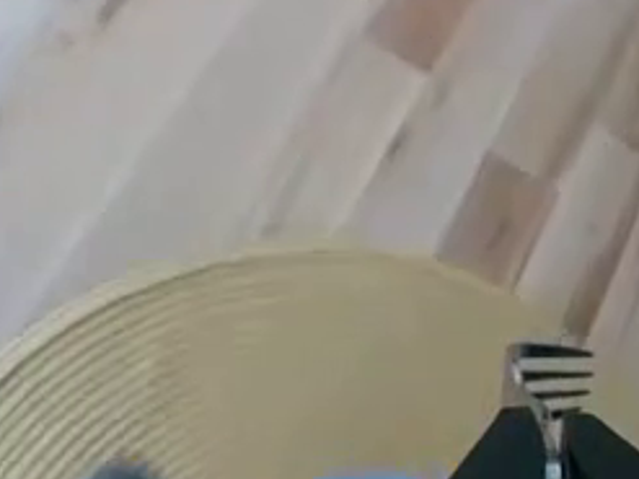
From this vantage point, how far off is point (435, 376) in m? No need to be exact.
Looks like 0.39 metres.

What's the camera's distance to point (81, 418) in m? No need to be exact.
The depth is 0.36 metres.

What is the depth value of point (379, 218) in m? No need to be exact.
Around 0.41 metres.

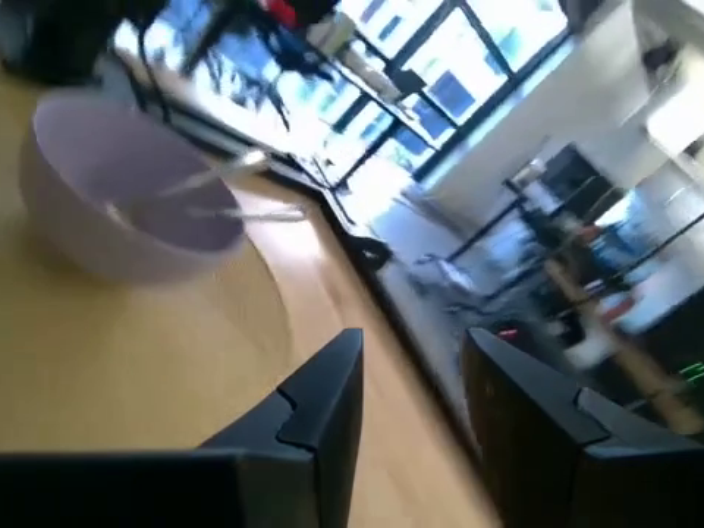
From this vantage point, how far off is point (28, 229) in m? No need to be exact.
Looks like 0.32 metres.

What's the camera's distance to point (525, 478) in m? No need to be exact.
The depth is 0.07 metres.

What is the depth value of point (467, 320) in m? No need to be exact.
Around 3.65 metres.

